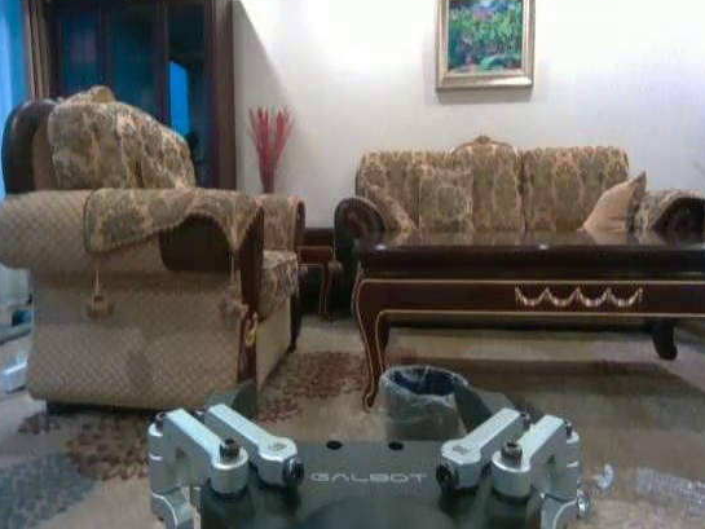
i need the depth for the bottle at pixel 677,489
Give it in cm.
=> Looking through the camera, the bottle at pixel 677,489 is about 120.3 cm away.
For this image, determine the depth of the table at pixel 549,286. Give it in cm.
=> The table at pixel 549,286 lies at roughly 156.6 cm from the camera.
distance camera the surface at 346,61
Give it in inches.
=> Measured from the camera, the surface at 346,61 is 138.1 in away.
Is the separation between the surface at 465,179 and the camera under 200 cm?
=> no
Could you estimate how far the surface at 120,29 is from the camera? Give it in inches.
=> The range from the camera to the surface at 120,29 is 129.2 in.
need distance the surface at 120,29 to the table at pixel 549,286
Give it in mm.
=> Measured point to point, the surface at 120,29 and the table at pixel 549,286 are 3478 mm apart.
